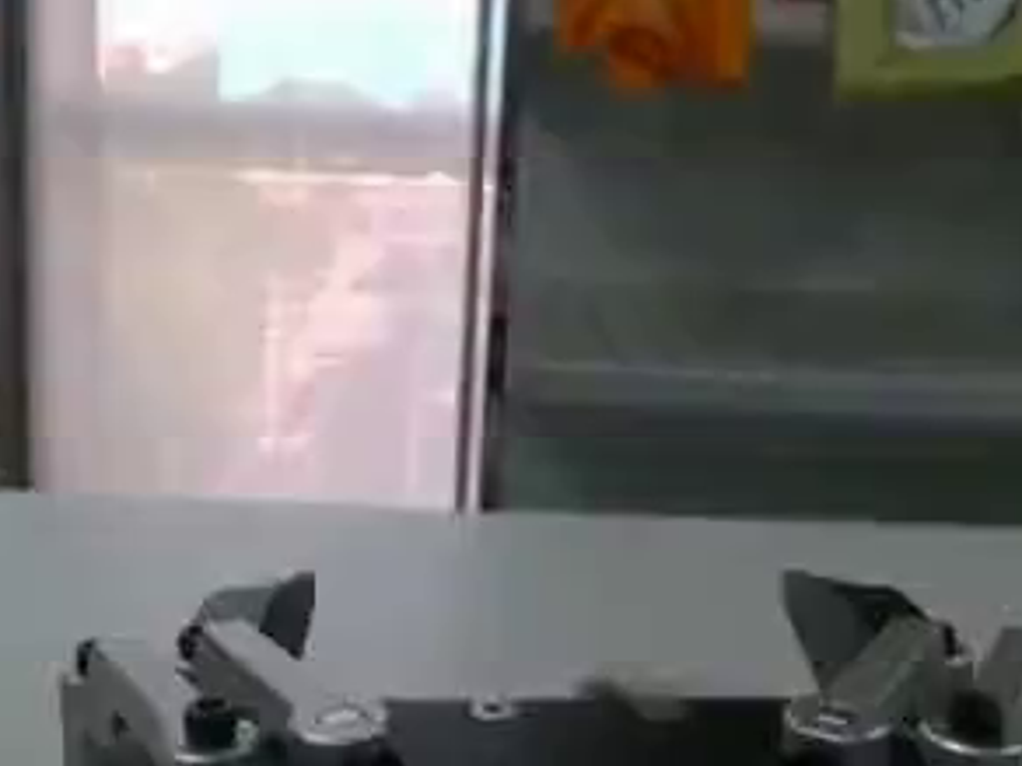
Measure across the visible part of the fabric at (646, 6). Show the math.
Real span ≈ 18.1 cm
Edge pixels: (558, 6), (750, 6)
Span in pixels = 750 − 558 = 192 px
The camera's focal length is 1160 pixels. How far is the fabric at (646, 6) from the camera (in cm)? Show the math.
Depth = focal length × real span ÷ span in pixels = 1160 × 18.1 ÷ 192 = 109.4 cm
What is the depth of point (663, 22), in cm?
107.3
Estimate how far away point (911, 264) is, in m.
1.528
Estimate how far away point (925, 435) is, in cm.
153.7
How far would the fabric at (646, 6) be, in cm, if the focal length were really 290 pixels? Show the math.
Depth = focal length × real span ÷ span in pixels = 290 × 18.1 ÷ 192 = 27.3 cm
